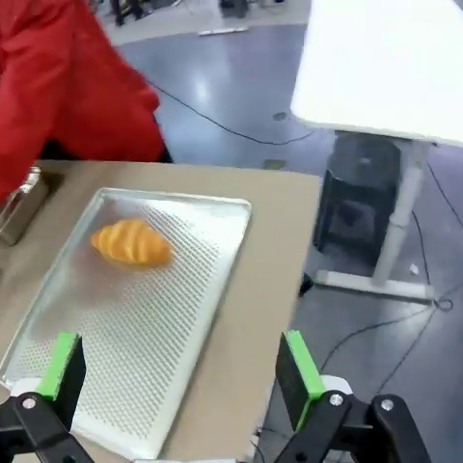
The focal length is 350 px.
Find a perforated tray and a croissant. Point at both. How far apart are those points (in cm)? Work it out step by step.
Perforated tray: at (143, 320), depth ≈ 48.7 cm
Croissant: at (129, 241), depth ≈ 52.0 cm
Gap in the image plane ≈ 11.5 cm
Depth gap = 52.0 − 48.7 = 3.3 cm
Total distance = √(gap in the image plane² + depth gap²) = √(11.5² + 3.3²) = 12.0 cm
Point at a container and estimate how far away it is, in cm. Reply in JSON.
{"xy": [16, 212], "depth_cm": 65.0}
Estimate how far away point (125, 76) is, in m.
0.692
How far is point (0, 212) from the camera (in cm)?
72.4
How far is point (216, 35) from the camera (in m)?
2.987
